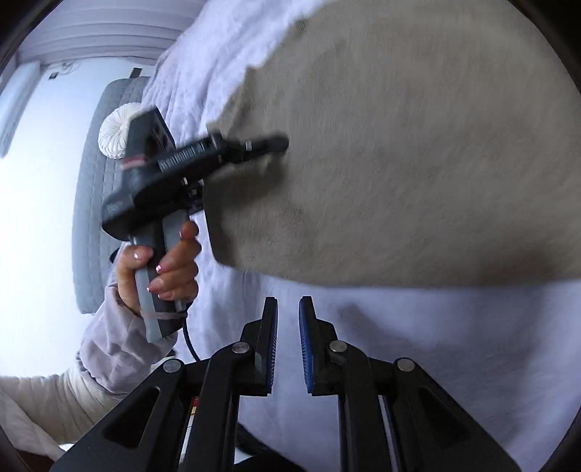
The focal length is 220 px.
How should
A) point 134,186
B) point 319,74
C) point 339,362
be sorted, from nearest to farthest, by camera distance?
1. point 339,362
2. point 134,186
3. point 319,74

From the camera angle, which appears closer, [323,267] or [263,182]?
[323,267]

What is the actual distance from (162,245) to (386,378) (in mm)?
180

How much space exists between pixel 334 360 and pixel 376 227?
0.087m

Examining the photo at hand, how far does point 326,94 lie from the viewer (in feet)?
0.513

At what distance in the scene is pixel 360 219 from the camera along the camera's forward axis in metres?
0.140

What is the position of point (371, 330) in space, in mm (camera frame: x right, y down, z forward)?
(62, 58, 146)

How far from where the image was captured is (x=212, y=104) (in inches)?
12.63

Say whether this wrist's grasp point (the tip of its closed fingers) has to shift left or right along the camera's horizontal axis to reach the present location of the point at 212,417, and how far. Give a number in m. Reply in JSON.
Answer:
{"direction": "left", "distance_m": 0.021}

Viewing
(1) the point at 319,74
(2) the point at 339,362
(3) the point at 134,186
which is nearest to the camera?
(2) the point at 339,362

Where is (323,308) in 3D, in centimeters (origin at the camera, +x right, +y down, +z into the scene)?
(3.2, 4.8, 17.7)

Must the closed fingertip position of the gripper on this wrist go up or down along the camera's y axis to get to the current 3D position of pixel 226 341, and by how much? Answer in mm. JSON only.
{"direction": "down", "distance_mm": 95}

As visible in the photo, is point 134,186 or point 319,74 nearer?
point 134,186

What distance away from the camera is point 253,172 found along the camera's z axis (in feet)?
0.708

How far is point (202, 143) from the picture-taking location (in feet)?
0.451

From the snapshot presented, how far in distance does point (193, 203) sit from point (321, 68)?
18.1 cm

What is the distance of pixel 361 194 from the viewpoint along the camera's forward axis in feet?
0.454

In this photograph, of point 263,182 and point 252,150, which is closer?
point 252,150

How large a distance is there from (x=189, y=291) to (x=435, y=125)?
218 mm

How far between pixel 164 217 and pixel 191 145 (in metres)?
0.070

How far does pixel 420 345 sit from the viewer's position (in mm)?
119

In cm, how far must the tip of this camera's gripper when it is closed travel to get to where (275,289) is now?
8.7

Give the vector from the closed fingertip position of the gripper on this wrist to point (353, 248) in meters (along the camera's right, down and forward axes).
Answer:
(0.045, -0.037, 0.018)

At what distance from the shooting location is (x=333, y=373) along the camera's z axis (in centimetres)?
7.4

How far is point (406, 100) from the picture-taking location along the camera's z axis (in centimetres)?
10.9

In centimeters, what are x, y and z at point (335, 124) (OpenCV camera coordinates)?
(3.9, -9.6, 15.1)

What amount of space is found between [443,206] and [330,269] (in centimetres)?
9.3
